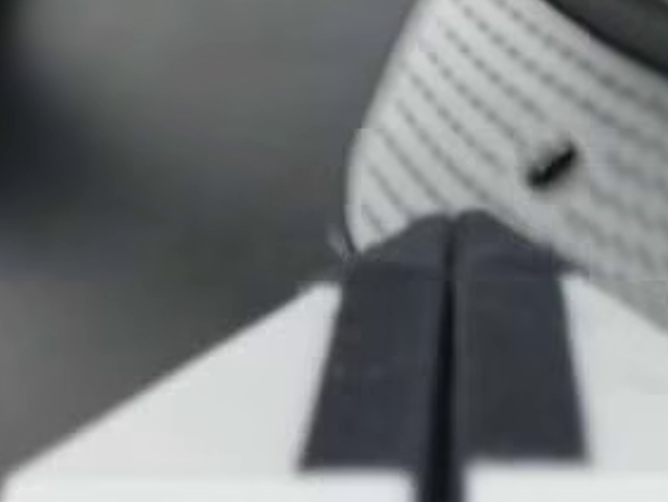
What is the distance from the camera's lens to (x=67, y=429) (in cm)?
52.1

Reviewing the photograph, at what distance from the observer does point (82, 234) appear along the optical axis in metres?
0.571

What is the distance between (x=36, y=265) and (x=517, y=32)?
23.7 centimetres

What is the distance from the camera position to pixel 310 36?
0.535 meters

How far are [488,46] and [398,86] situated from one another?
0.032 metres

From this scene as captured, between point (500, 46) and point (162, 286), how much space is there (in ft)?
0.524

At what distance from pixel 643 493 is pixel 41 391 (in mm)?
487

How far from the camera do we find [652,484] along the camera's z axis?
0.070m

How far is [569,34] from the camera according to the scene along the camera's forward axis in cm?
41.1

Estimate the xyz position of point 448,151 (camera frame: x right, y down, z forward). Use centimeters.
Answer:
(3.2, -2.8, 42.0)

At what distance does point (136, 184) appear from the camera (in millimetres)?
563

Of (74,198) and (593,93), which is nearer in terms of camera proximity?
(593,93)

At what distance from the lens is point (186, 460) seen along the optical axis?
0.245 feet

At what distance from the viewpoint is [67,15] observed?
2.155ft

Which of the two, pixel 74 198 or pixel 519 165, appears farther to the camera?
pixel 74 198

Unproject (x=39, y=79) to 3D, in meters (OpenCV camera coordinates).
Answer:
(-0.123, -0.072, 0.646)

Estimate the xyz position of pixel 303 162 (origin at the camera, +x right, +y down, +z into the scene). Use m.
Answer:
(-0.010, -0.029, 0.505)

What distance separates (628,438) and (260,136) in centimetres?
45.6

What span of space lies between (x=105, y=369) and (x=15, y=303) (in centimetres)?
7.4

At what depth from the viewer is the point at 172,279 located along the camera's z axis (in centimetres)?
52.0
